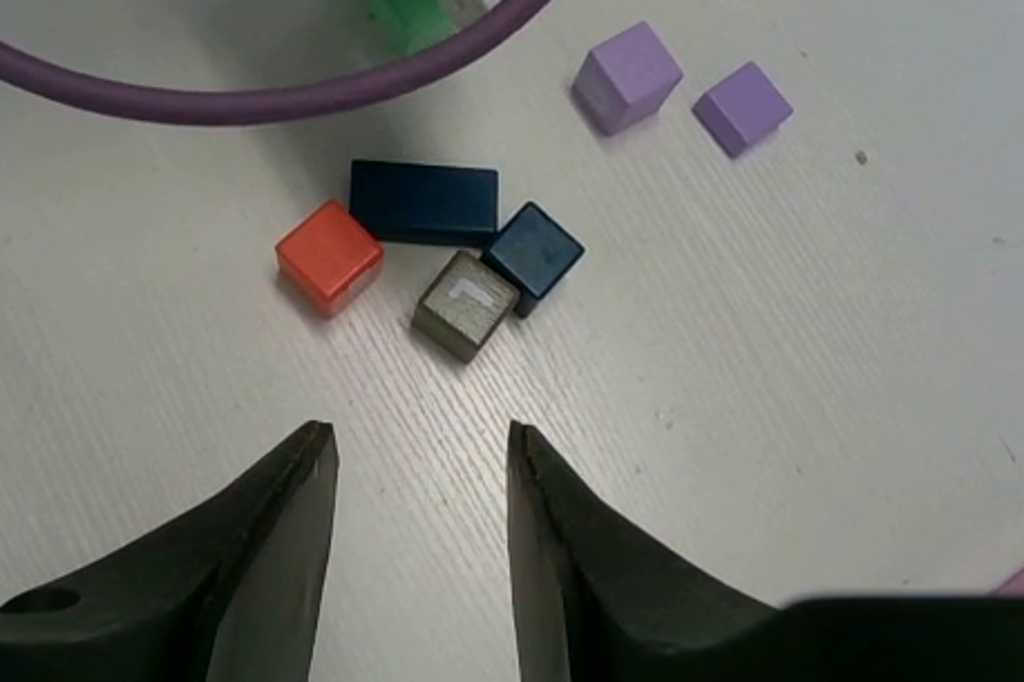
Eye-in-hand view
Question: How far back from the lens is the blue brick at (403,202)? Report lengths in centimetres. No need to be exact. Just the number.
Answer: 35

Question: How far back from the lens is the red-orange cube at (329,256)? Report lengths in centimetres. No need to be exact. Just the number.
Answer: 33

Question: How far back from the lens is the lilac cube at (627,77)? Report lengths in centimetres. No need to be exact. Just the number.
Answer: 36

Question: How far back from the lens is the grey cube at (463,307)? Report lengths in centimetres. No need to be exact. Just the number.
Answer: 33

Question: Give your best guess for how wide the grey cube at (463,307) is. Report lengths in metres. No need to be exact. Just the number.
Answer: 0.03

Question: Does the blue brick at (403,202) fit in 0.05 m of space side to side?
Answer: yes

